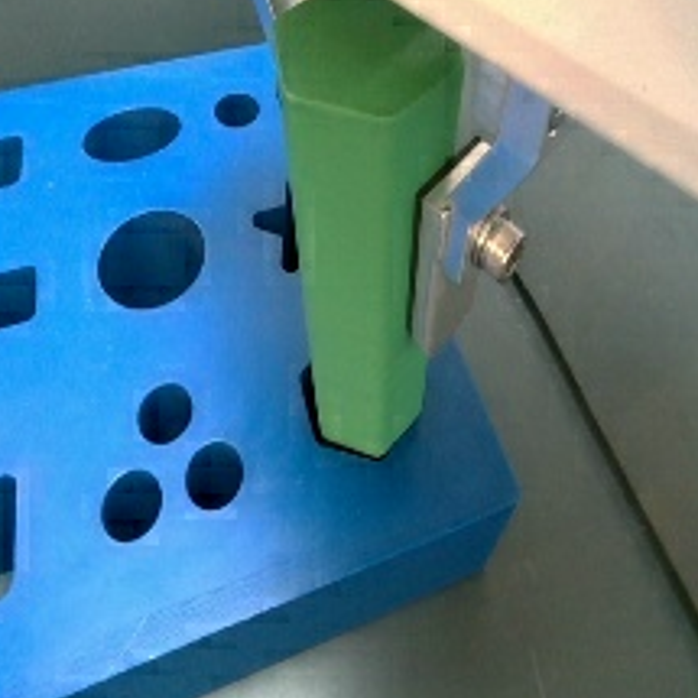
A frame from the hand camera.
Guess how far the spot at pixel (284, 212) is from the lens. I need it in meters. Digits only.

0.227

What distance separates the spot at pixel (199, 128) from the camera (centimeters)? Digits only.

25.0

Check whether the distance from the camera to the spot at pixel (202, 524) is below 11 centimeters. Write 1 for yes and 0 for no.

0

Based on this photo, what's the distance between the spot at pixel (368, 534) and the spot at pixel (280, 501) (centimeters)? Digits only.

2.9

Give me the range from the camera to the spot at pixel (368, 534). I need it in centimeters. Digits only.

15.9

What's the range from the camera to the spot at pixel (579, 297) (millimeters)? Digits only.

245

